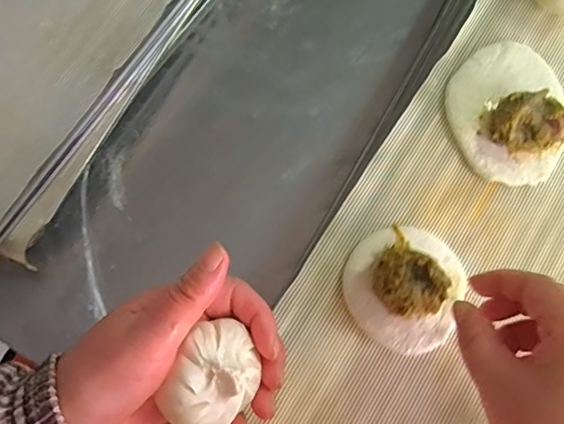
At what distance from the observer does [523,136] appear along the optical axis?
334mm

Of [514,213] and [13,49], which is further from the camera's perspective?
[13,49]

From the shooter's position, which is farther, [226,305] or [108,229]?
[108,229]

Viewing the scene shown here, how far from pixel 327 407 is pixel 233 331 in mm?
103

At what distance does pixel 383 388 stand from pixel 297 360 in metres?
0.057

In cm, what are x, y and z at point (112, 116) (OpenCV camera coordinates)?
(-13.7, -7.7, 39.1)

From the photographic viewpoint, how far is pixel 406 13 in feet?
1.578

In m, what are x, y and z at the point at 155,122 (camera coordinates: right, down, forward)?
(-0.126, -0.090, 0.483)

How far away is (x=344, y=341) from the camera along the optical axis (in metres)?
0.308

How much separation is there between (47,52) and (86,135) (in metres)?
0.075

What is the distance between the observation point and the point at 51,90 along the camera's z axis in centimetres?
37.2

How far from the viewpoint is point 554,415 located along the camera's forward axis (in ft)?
0.656

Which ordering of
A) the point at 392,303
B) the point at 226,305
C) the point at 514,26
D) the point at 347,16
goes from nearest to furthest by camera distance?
1. the point at 226,305
2. the point at 392,303
3. the point at 514,26
4. the point at 347,16

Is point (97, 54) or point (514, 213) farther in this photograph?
point (97, 54)

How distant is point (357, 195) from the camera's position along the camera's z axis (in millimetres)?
334

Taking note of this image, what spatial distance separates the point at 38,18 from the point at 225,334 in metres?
0.317

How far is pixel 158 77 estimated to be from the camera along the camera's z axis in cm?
46.2

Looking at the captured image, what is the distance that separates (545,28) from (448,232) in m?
0.195

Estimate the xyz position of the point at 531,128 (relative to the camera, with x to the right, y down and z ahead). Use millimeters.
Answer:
(173, -58, 332)

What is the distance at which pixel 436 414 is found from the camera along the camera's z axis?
30.1cm

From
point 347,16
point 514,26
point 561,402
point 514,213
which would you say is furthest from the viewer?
point 347,16

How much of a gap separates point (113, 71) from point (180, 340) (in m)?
0.238

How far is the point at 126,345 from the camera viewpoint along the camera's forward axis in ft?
0.698
